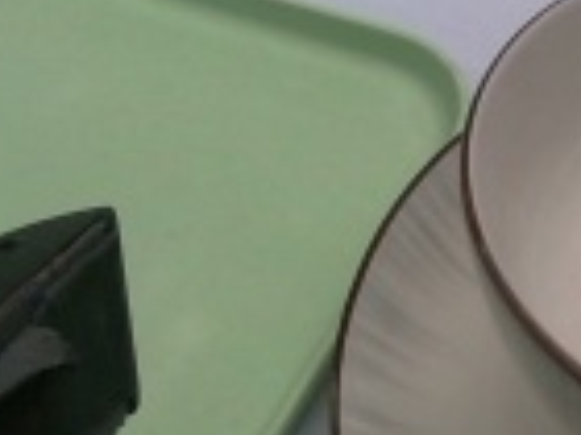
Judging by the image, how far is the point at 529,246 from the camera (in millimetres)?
183

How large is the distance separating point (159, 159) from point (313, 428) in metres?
0.10

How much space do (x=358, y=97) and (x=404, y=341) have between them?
3.75 inches

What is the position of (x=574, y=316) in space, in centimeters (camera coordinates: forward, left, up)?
(18.6, -6.0, -2.1)

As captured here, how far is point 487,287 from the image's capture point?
0.14 meters

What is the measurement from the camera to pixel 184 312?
0.23 m

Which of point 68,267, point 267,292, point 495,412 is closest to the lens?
point 68,267

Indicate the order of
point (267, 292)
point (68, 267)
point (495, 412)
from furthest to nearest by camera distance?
point (267, 292) → point (495, 412) → point (68, 267)

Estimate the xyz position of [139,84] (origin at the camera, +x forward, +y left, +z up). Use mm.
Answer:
(285, 43, 40)

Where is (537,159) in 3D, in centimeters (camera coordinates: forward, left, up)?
(18.0, -5.1, 1.2)

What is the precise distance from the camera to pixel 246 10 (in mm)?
292

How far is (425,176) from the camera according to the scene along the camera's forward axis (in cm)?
20.5

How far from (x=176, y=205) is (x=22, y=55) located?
8.7 cm

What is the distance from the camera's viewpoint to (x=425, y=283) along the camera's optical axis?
0.20 metres

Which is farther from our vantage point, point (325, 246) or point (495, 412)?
point (325, 246)

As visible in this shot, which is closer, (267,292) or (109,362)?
(109,362)

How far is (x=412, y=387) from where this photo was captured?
0.19 metres

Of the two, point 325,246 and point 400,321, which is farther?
point 325,246

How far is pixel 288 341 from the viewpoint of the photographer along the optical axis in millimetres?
219

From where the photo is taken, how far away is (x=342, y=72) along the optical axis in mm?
272

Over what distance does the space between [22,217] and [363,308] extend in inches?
4.45

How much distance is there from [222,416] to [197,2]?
14.6 centimetres
